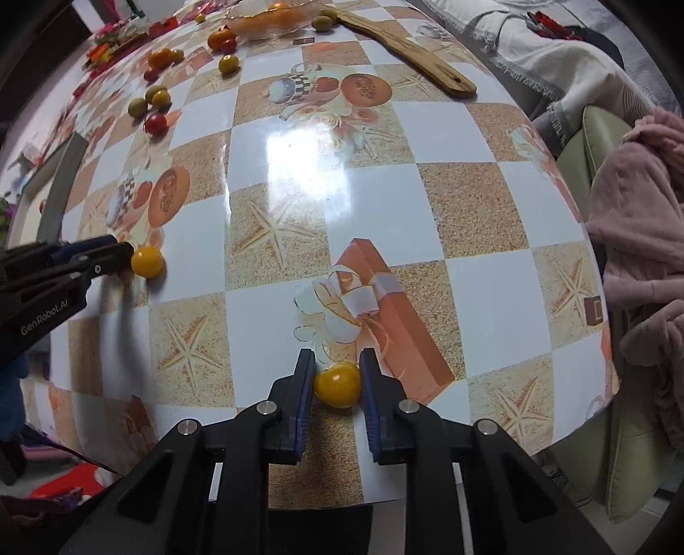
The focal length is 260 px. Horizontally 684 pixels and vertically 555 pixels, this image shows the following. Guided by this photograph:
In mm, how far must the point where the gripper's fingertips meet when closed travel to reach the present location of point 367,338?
20

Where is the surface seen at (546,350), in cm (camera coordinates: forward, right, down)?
(11.9, 12.9, 3.6)

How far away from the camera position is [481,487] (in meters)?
0.04

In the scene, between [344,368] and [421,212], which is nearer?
[344,368]

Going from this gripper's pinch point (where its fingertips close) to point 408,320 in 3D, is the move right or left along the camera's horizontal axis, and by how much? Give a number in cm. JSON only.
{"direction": "right", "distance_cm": 3.6}

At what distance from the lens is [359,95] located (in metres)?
0.17

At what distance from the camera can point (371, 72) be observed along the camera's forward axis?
0.17 metres

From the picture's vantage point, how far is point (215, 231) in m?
0.15

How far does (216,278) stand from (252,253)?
2.7 cm

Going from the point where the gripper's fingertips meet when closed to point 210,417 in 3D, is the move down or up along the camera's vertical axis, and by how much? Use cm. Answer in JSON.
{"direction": "down", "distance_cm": 3.7}

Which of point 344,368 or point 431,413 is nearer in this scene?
point 431,413

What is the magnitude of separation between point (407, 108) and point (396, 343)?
172 mm

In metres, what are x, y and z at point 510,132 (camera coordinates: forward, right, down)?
(0.147, 0.140, -0.127)

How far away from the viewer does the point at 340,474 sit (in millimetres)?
115

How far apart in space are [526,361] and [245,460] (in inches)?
5.89

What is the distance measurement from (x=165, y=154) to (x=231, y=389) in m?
0.20

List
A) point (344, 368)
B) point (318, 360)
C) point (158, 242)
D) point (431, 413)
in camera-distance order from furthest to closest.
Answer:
point (158, 242) → point (318, 360) → point (344, 368) → point (431, 413)

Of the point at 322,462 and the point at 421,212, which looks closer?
the point at 322,462

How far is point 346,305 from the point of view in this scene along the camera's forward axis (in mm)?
136

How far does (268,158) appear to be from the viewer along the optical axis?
0.519 feet

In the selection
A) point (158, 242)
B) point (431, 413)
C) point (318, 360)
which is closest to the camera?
point (431, 413)

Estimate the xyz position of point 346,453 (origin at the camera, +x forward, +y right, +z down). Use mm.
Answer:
(118, 6, 84)

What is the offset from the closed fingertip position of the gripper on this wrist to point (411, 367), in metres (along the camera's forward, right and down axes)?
(-0.002, 0.038, 0.003)

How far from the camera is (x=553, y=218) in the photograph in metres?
0.13

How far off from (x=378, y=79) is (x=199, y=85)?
18.9 cm

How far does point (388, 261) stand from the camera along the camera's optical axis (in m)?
0.14

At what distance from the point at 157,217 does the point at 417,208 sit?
0.18 meters
